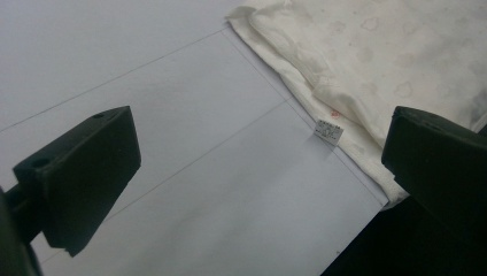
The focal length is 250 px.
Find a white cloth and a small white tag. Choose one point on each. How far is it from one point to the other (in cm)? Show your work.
White cloth: at (365, 55), depth ≈ 23.3 cm
Small white tag: at (329, 131), depth ≈ 18.4 cm
Offset across the image ≈ 8.9 cm
Depth offset = 23.3 - 18.4 = 4.9 cm
Distance = √(offset across the image² + depth offset²) = √(8.9² + 4.9²) = 10.2 cm
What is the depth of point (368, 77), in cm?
22.3
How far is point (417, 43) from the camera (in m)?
0.244
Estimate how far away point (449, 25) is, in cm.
26.8
